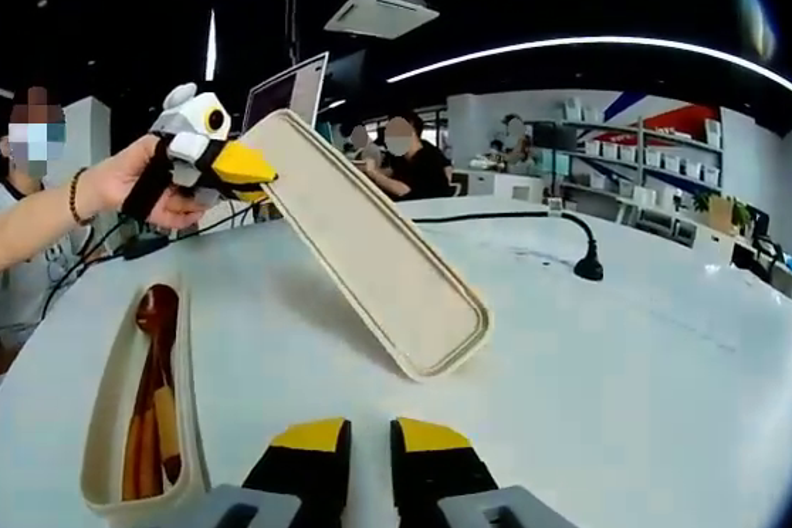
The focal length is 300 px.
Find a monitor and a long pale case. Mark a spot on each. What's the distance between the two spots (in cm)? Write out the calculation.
Monitor: at (295, 90), depth ≈ 55.1 cm
Long pale case: at (425, 314), depth ≈ 16.1 cm
Gap across the image ≈ 49.0 cm
Depth gap = 55.1 − 16.1 = 39.0 cm
Total distance = √(gap across the image² + depth gap²) = √(49.0² + 39.0²) = 62.6 cm
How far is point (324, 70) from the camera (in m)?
0.491
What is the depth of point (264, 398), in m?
0.137
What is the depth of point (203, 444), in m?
0.105
